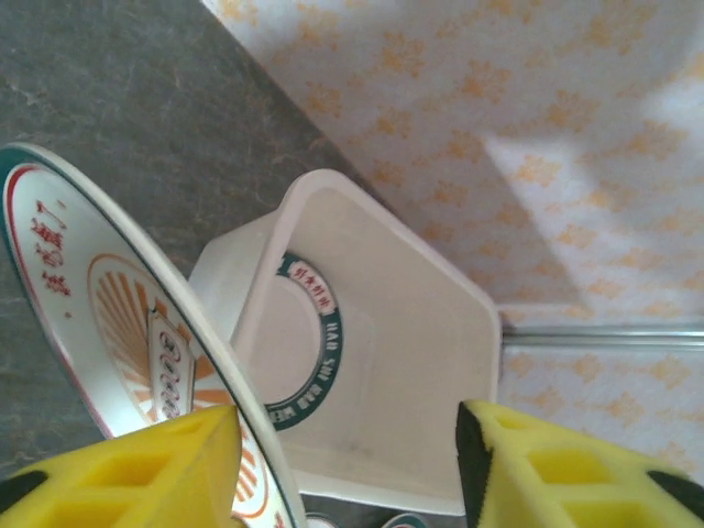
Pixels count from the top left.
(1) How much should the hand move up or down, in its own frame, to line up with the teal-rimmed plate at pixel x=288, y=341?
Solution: Down by 21.1 centimeters
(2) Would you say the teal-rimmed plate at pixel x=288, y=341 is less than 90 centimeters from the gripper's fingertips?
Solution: Yes
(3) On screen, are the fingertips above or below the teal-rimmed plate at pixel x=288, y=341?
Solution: Below
